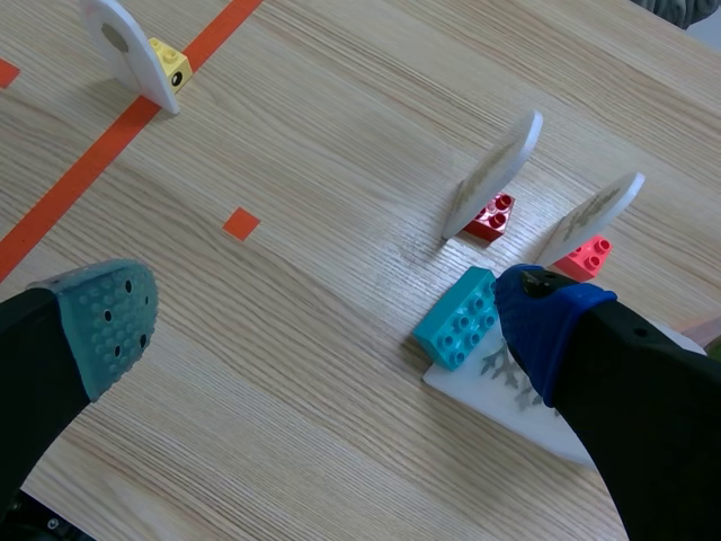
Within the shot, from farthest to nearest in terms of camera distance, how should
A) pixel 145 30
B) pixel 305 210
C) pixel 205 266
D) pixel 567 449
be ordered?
pixel 145 30, pixel 305 210, pixel 205 266, pixel 567 449

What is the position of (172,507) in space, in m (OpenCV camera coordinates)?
(-0.119, 0.147, 0.267)

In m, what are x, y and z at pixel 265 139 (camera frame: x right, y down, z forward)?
(-0.079, -0.100, 0.342)

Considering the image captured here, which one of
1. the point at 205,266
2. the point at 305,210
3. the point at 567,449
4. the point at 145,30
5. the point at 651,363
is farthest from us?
the point at 145,30

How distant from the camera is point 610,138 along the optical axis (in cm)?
38.1

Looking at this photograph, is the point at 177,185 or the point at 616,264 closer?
the point at 177,185

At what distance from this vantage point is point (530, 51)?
0.397 metres

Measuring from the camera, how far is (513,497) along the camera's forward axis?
0.955 feet

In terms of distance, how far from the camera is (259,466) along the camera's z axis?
0.279 metres

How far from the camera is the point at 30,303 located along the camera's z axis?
0.076m

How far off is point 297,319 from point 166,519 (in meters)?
0.145

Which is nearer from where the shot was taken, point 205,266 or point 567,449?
point 567,449

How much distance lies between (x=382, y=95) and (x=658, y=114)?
0.832 feet

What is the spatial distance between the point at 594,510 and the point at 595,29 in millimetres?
413

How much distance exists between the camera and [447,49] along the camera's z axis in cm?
38.7

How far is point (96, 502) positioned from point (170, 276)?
0.474 feet

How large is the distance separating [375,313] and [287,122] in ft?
0.546

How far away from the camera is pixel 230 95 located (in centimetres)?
34.9

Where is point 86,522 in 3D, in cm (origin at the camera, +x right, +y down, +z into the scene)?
(-16.8, 15.2, 25.9)

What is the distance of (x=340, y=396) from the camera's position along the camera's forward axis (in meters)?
0.297

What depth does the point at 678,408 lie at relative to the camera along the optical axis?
0.063 metres

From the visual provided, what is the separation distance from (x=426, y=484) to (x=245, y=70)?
1.115ft

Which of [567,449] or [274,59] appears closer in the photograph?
[567,449]
